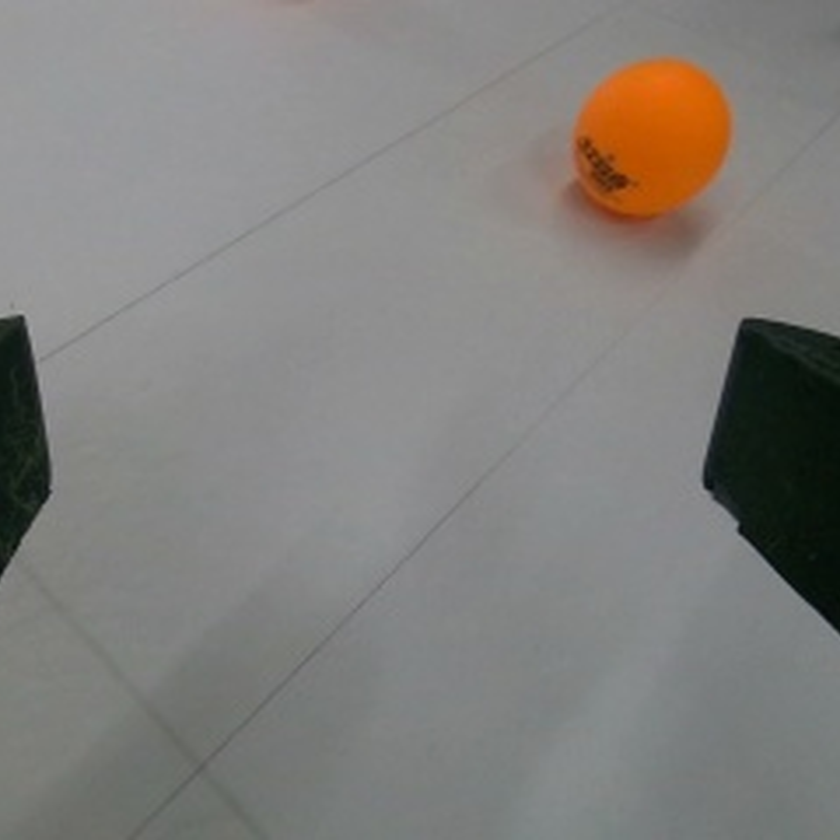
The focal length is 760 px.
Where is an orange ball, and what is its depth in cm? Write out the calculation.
Location: (652, 138)
Edges: (575, 138), (729, 138)
Apparent size = 729 − 575 = 154 px
Actual size ≈ 3.8 cm
Distance = focal length × actual size ÷ apparent size = 760 × 3.8 ÷ 154 = 18.8 cm
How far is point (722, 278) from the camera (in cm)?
20.3
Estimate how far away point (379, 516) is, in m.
0.152
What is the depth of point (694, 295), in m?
0.198
